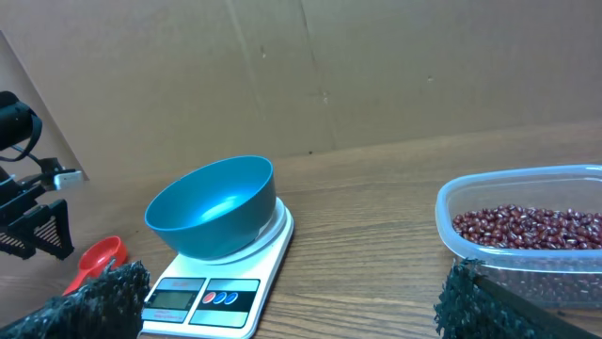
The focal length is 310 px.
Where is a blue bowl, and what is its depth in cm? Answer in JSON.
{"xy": [222, 188], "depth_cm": 46.6}
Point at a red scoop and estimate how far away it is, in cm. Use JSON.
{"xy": [107, 249], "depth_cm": 48.8}
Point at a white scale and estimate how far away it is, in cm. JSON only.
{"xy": [205, 299], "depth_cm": 33.4}
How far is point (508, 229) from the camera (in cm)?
27.4
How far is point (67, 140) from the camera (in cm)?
88.4
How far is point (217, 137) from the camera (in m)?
0.720
